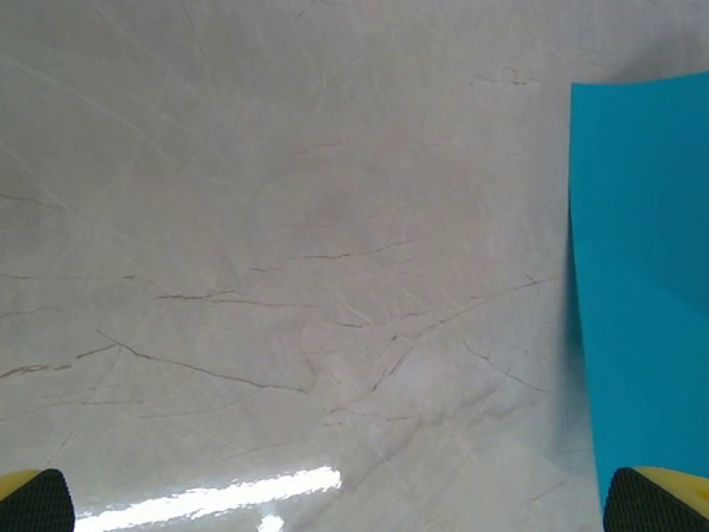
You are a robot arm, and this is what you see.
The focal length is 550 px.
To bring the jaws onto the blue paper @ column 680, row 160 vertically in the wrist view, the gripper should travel 1.7 cm up.
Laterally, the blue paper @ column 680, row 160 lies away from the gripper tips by 15.7 cm to the right.
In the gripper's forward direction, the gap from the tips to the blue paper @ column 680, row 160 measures 17.8 cm.
